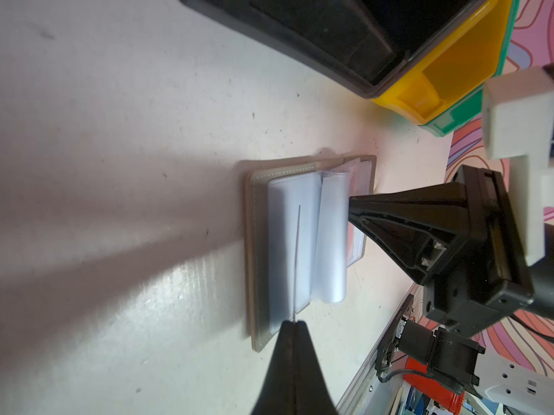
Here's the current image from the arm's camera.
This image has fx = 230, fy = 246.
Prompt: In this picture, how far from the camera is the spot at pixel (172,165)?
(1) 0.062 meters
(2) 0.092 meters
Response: (2)

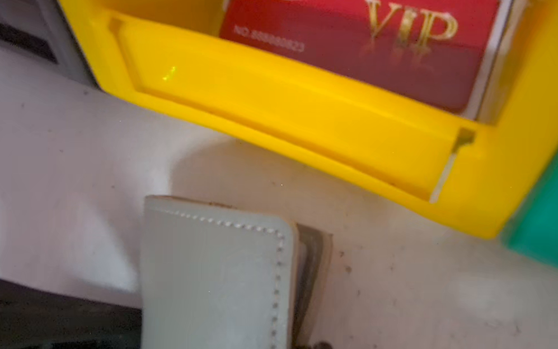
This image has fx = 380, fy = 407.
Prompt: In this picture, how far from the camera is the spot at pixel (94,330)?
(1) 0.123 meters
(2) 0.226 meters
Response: (1)

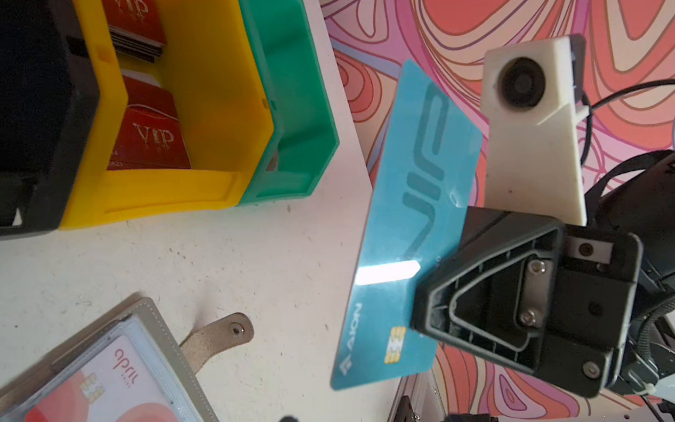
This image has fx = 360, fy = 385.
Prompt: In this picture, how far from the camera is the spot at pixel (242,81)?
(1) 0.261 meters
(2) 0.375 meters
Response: (1)

